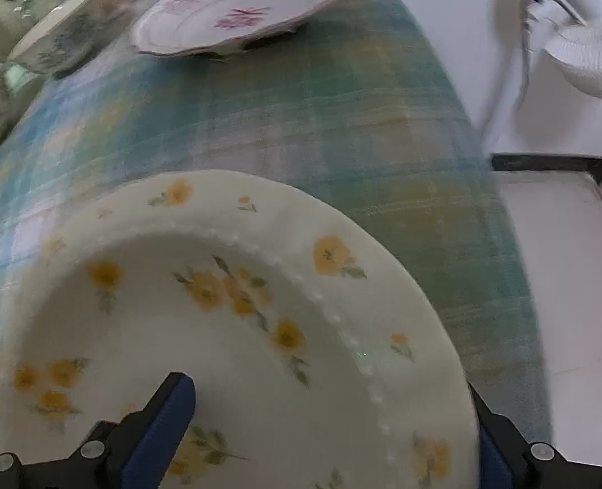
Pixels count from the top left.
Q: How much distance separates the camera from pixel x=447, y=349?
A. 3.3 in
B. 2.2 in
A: A.
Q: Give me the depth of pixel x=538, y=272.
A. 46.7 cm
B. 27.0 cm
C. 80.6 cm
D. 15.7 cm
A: C.
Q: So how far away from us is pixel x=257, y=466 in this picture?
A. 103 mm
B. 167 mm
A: A.
